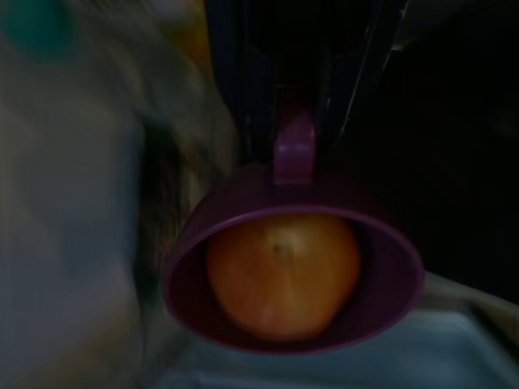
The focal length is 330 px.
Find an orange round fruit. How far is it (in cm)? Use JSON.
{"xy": [284, 271], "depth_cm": 11.2}
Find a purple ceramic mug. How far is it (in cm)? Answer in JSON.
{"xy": [284, 182], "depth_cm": 9.2}
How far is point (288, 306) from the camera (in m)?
0.114
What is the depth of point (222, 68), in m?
0.070
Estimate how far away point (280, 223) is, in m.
0.111
